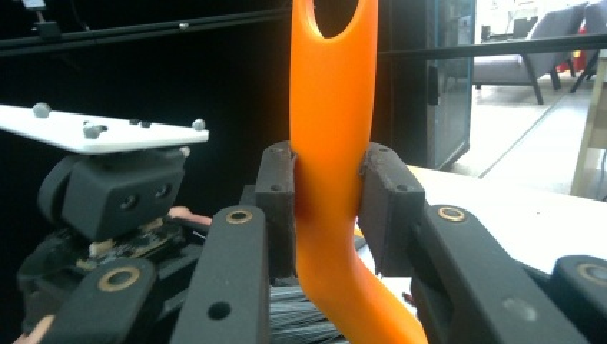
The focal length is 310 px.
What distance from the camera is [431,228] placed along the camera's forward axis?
67 mm

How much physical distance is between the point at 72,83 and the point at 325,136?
831mm

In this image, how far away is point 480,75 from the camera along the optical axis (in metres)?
2.72

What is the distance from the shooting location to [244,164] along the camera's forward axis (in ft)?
3.45

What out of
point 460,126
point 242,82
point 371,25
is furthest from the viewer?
point 460,126

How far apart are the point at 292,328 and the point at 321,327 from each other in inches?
1.11

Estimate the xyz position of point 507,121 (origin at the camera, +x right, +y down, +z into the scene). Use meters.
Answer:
(1.720, -0.426, 2.599)

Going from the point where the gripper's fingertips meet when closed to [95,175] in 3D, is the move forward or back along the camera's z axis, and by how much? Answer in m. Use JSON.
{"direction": "forward", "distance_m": 0.019}

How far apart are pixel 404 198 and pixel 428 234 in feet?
0.03

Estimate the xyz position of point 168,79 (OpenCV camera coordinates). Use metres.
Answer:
(-0.373, -0.255, 0.858)

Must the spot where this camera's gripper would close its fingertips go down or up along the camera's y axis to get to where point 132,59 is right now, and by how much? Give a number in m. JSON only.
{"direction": "up", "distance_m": 0.293}

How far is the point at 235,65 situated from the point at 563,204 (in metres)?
0.90

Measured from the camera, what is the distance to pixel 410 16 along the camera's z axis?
4.366 ft

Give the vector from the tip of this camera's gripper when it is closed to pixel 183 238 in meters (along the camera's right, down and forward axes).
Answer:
(-0.073, 0.030, 0.056)

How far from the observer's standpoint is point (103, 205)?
0.429ft

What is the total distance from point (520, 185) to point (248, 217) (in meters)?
2.01

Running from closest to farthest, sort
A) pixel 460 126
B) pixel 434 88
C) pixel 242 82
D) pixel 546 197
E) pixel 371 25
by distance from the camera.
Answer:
pixel 371 25, pixel 546 197, pixel 242 82, pixel 434 88, pixel 460 126

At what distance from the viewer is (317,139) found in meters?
0.09

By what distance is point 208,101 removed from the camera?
946 mm

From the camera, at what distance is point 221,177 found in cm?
98.3

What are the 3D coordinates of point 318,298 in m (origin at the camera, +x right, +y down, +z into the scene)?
(0.006, 0.047, 0.116)

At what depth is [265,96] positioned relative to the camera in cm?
109.7

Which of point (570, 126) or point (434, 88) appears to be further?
point (570, 126)

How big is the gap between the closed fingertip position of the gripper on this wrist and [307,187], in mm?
15

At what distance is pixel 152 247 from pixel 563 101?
368.0 centimetres

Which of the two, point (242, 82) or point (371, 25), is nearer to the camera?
point (371, 25)
